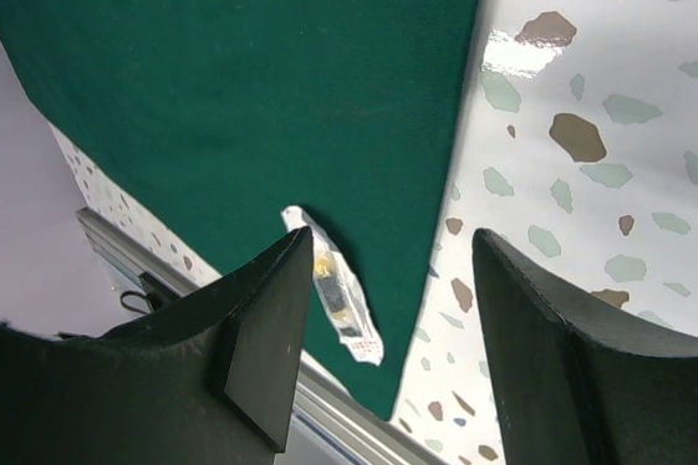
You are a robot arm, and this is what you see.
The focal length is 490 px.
The depth of the green cloth seen at (x=246, y=41) is 26.2 centimetres.
Seen from the wrist camera, the green cloth seen at (x=246, y=41) is offset from the fingertips by 7.9 centimetres left.
